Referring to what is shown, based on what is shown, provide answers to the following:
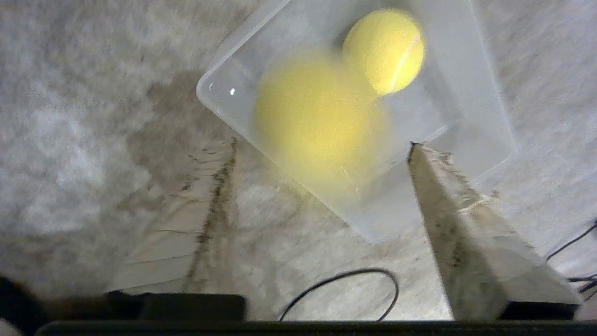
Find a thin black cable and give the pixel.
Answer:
[372, 270]

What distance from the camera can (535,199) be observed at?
51.5 centimetres

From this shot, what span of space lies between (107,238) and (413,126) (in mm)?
390

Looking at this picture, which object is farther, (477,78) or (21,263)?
(21,263)

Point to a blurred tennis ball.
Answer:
(317, 116)

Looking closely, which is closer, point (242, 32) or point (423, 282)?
point (242, 32)

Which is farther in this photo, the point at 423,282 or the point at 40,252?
the point at 423,282

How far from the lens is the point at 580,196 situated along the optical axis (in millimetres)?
549

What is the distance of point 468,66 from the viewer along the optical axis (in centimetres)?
27.1

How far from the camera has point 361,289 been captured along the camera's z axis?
56.0 centimetres

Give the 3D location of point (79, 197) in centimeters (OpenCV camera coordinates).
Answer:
(-23.4, 3.0, 31.6)

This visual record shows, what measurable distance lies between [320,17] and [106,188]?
276mm

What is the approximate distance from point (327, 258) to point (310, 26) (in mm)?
342

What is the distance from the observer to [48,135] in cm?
27.1

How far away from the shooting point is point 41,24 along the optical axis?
0.224m

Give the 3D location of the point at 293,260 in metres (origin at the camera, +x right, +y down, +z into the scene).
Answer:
(-0.010, 0.140, 0.460)

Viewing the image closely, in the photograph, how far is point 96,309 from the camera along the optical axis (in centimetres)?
42.8

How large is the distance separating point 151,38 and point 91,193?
18.1 cm

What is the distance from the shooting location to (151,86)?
26.7 cm
